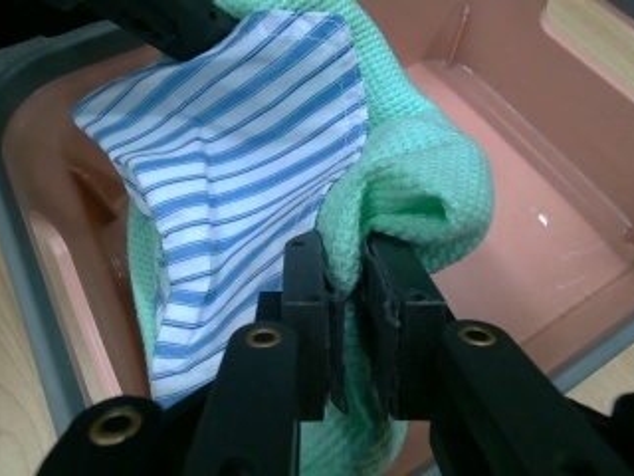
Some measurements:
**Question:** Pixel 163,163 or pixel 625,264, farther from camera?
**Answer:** Pixel 625,264 is the farther one.

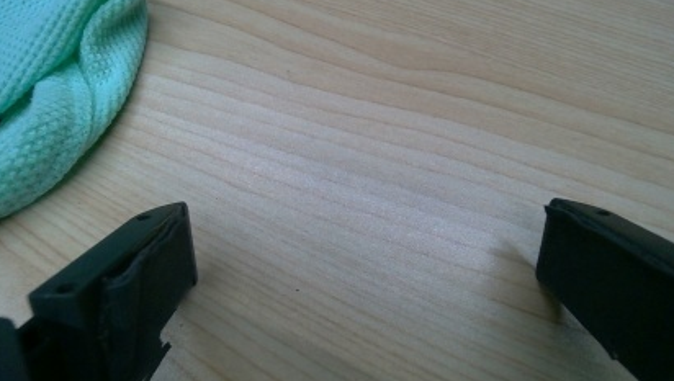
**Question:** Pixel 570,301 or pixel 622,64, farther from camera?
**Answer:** Pixel 622,64 is the farther one.

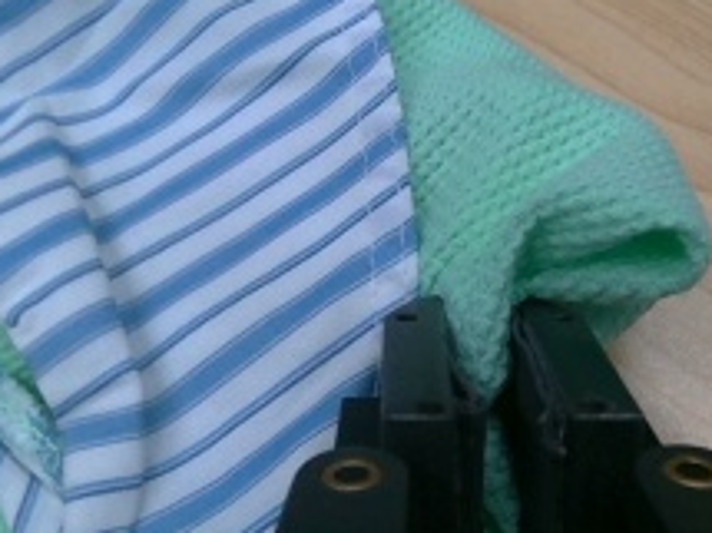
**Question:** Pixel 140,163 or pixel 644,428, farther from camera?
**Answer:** Pixel 140,163 is the farther one.

